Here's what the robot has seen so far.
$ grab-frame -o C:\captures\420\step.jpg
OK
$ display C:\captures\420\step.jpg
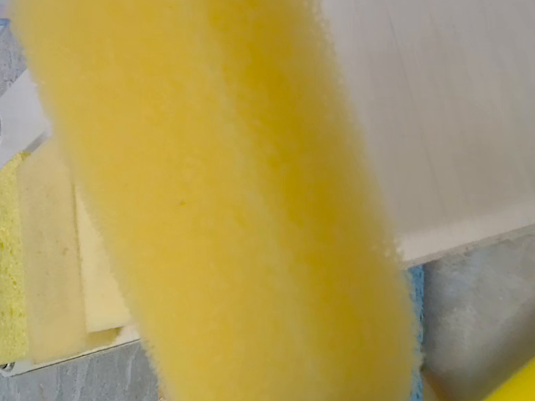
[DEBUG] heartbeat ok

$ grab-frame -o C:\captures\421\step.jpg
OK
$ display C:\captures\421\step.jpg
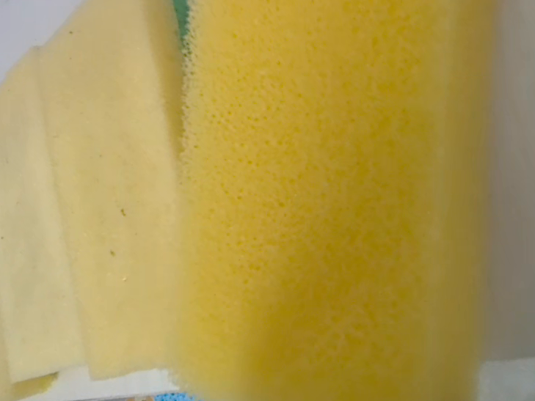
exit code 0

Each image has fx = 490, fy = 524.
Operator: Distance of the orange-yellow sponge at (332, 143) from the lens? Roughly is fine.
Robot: approx. 9cm
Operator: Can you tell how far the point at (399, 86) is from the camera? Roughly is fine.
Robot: approx. 9cm
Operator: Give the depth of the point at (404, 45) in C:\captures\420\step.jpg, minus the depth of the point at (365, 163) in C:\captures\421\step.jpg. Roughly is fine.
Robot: 7cm
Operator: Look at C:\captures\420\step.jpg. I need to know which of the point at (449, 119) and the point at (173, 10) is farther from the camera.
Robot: the point at (449, 119)
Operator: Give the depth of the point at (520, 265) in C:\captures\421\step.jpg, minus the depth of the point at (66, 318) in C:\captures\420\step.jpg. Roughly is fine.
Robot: -19cm
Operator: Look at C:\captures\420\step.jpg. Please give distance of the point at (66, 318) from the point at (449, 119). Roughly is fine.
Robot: approx. 23cm
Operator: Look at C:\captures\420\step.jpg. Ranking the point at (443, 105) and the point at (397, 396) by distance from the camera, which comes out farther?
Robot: the point at (443, 105)
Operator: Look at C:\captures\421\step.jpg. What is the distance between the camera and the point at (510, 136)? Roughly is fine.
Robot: approx. 10cm
